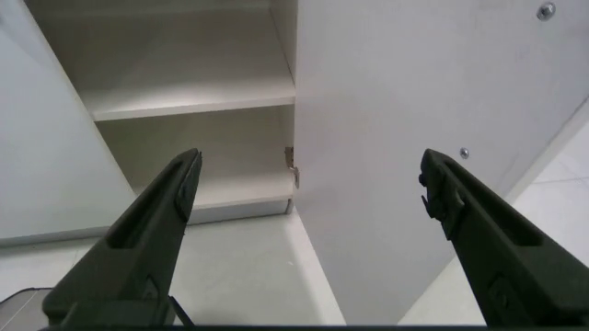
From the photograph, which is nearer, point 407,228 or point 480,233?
point 480,233

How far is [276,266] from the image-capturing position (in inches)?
29.50

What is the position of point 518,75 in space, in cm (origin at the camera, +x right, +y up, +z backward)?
(12.7, 5.1, -16.4)

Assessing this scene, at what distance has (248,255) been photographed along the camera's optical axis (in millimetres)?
769

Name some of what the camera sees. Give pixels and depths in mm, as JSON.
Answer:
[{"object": "open cabinet", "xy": [184, 97], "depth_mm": 554}]

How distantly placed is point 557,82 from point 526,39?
0.028 meters

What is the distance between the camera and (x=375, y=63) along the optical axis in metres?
0.288

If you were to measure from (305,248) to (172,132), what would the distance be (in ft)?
1.638

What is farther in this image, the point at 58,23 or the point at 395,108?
the point at 58,23

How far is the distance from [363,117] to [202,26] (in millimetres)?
598

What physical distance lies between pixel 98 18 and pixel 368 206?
83.8 cm

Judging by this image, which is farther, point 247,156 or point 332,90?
point 247,156

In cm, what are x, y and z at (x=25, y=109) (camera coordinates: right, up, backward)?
(-43.0, 9.2, -48.0)

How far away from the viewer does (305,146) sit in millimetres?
561

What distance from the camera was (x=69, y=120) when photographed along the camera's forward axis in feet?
1.655

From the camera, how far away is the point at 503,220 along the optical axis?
0.086 m

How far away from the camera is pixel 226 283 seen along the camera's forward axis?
0.723 m

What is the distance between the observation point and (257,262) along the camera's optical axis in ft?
2.482
